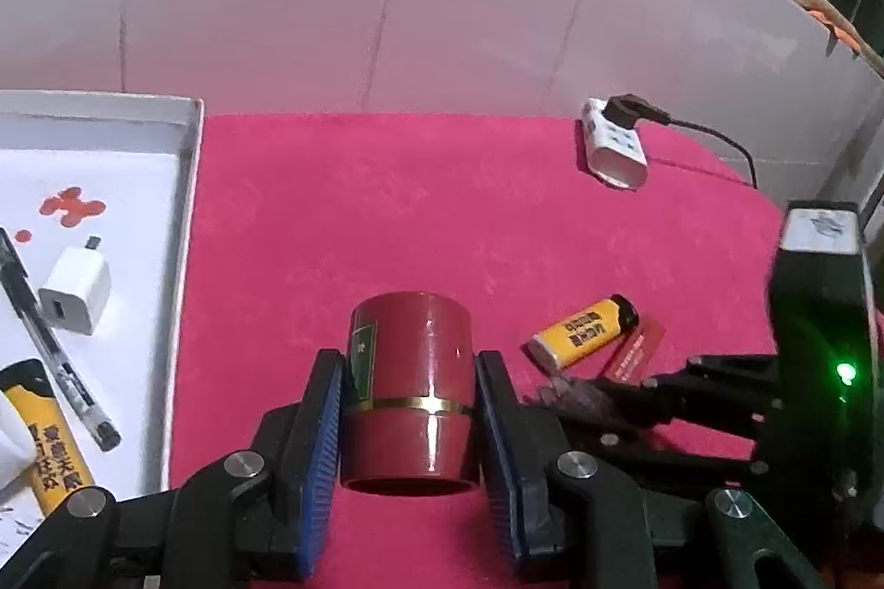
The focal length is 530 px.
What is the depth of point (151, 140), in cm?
31.5
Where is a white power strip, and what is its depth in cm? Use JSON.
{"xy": [614, 145], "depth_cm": 43.4}
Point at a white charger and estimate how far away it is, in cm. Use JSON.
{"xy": [75, 294], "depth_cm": 19.1}
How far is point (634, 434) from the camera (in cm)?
18.7
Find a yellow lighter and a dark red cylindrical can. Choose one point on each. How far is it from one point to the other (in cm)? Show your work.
Yellow lighter: pixel (50, 444), depth ≈ 15.1 cm
Dark red cylindrical can: pixel (411, 367), depth ≈ 10.3 cm
Offset in the image plane ≈ 14.0 cm
Depth offset = 15.1 − 10.3 = 4.8 cm
Total distance = √(offset in the image plane² + depth offset²) = √(14.0² + 4.8²) = 14.8 cm
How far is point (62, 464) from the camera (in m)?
0.148
